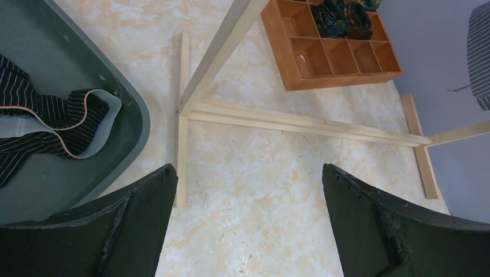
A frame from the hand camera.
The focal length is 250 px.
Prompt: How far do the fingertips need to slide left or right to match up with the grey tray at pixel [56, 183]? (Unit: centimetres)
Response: 22.0 cm to the left

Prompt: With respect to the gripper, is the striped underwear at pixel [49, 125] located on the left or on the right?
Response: Left

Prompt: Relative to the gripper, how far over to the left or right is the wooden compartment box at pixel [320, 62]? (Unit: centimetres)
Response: 14.6 cm to the right

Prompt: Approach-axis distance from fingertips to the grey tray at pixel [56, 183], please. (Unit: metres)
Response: About 0.061 m

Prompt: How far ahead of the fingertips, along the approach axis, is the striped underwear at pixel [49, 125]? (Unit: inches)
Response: About 3.7 in

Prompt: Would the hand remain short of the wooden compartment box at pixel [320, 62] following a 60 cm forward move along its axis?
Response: Nope

